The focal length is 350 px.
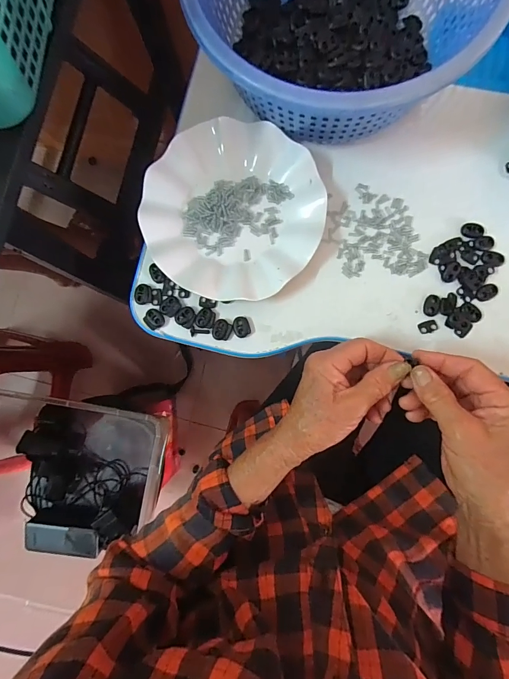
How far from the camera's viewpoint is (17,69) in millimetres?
254

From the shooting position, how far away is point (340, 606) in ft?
0.912

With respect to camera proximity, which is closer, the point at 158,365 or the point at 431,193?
the point at 431,193

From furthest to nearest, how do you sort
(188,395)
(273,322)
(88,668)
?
(188,395), (273,322), (88,668)

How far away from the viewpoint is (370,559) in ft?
1.195

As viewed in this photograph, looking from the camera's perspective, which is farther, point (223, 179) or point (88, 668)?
point (223, 179)

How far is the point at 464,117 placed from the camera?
375 millimetres

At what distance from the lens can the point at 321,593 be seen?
0.294m

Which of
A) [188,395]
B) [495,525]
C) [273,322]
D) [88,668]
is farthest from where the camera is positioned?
[188,395]

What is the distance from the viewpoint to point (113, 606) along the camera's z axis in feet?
0.876

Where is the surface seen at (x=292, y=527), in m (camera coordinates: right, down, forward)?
(0.042, 0.207, 0.389)

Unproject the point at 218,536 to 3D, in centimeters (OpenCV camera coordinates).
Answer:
(-3.4, 18.7, 33.6)

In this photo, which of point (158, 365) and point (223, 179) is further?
point (158, 365)

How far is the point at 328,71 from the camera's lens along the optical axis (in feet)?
1.096

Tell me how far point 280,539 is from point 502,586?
0.196m

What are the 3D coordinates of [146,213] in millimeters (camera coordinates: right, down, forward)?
(-110, -129, 361)

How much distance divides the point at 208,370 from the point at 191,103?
71.2cm

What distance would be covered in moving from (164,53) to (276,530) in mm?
637

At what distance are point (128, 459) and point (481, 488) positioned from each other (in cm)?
59.4

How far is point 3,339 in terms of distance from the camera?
1.008 metres

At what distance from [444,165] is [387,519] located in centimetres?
40.0

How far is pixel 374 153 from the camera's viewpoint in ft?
1.233

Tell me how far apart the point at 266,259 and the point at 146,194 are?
140mm
